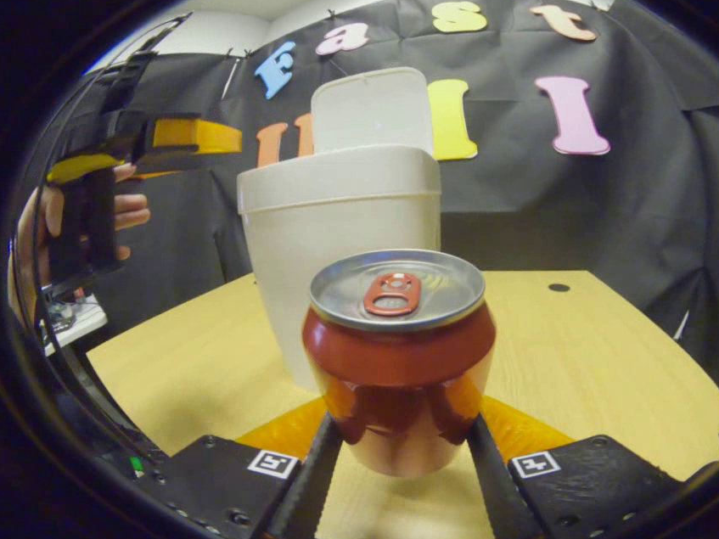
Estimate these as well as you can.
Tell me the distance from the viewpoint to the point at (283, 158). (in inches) 36.6 inches
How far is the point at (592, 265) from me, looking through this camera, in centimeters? 53.3 centimeters
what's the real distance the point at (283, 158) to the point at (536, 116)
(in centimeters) 87.0 centimeters
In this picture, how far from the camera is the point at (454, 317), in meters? 0.068 meters
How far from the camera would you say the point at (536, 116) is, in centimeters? 49.9 centimeters
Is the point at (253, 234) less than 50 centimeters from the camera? Yes
